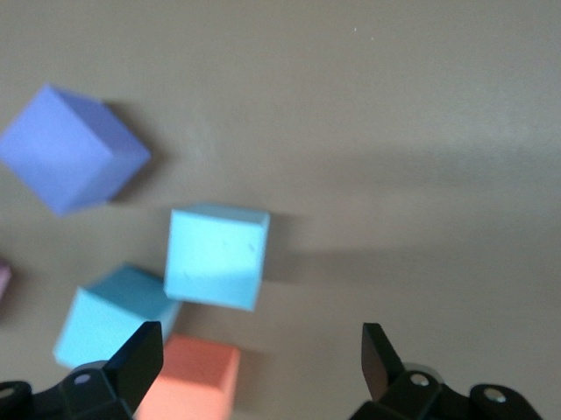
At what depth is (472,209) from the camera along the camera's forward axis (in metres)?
0.274

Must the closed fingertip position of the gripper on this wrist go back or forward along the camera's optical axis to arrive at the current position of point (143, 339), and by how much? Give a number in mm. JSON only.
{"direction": "back", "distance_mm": 33}

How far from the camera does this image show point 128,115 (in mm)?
274

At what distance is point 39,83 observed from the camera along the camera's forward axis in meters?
0.272

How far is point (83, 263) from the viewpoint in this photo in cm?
29.7

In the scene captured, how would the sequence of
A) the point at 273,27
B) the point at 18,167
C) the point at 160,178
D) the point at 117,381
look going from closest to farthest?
the point at 117,381, the point at 18,167, the point at 273,27, the point at 160,178

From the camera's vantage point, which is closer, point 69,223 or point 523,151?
point 523,151

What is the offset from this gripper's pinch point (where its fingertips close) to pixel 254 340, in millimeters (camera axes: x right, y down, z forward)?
(-15, 51, 136)

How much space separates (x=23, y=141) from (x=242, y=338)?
223 mm

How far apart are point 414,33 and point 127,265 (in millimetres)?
300

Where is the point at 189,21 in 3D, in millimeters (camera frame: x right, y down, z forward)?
(-72, -149, 260)

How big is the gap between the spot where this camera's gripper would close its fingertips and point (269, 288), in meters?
0.128

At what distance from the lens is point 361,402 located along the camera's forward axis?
306mm

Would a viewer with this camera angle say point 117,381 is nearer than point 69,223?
Yes

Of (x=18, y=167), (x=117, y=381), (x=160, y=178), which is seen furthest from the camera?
(x=160, y=178)

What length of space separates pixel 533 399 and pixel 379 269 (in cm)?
18.4

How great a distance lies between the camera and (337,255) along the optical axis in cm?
28.5

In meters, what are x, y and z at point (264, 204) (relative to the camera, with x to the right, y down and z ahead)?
(-0.016, -0.008, 0.281)

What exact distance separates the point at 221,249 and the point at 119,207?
0.386 ft

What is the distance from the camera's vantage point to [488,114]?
0.262m

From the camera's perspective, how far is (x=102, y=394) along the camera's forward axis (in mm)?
96

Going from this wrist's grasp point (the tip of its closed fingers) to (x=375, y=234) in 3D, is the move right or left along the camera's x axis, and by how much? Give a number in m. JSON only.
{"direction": "right", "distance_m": 0.087}

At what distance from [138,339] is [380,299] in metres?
0.213

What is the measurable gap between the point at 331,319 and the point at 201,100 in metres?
0.213

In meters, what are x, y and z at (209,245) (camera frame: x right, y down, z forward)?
(-0.050, 0.021, 0.228)

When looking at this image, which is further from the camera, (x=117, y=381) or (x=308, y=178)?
(x=308, y=178)

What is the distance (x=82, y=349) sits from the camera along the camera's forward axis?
24.4cm
